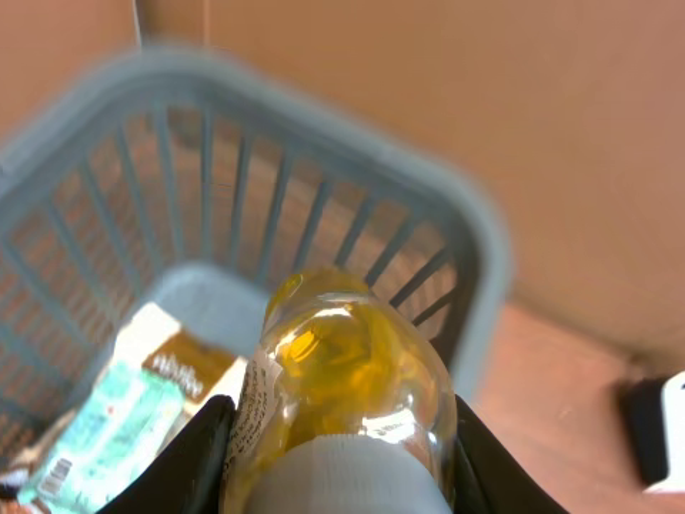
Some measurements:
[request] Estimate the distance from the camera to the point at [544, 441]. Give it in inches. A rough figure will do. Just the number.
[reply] 21
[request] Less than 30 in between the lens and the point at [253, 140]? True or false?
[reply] True.
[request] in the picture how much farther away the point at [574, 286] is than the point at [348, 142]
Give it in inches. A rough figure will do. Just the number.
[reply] 11
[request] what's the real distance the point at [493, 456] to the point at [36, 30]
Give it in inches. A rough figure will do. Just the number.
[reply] 22
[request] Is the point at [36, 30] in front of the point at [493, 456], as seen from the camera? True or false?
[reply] False.
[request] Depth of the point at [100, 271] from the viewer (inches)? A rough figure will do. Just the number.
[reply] 15
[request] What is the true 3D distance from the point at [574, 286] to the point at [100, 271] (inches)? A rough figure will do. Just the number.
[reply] 21
